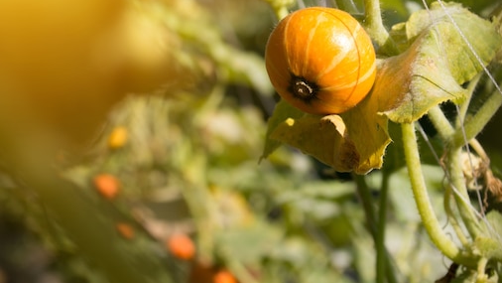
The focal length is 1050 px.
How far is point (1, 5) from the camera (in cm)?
80.0
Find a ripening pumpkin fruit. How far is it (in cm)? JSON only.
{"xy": [320, 61], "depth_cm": 86.2}
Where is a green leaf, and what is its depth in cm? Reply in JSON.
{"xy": [432, 62], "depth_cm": 83.0}
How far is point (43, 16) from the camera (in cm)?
81.8
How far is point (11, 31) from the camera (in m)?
0.794
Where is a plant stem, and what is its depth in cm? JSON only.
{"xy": [426, 200], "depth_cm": 91.7}
